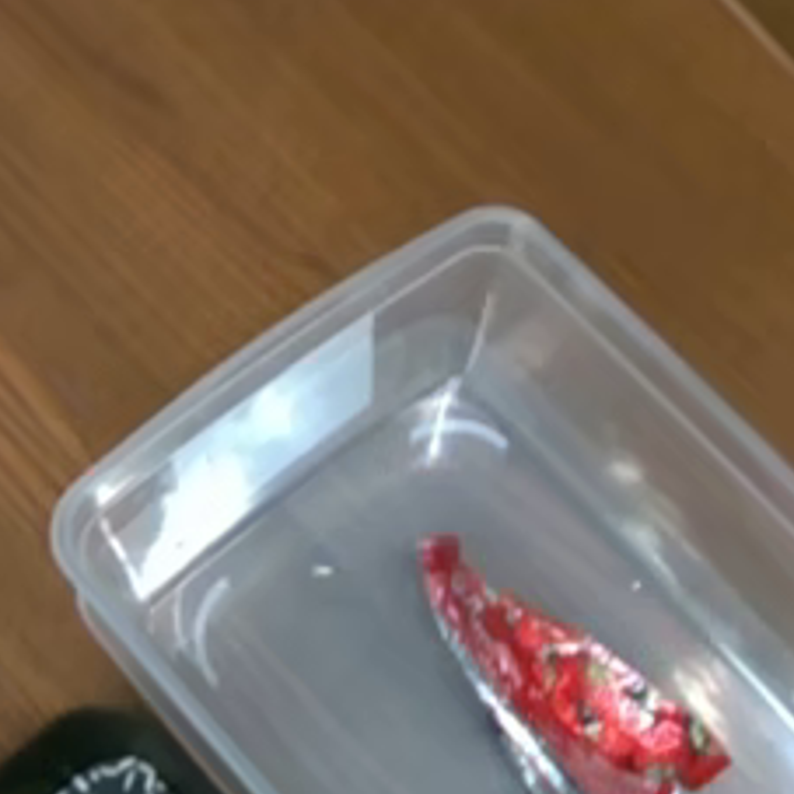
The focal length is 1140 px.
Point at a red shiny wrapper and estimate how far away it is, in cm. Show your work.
Location: (624, 739)
Opposite edges: (427, 593), (678, 788)
Size in the image = sqrt((678 - 427)^2 + (788 - 593)^2) = 318 px
Physical size: about 11.1 cm
Distance = focal length * physical size / size in the image = 1140 * 11.1 / 318 = 39.8 cm
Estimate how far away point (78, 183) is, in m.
0.46
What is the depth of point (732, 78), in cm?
55.7
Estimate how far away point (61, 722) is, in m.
0.39
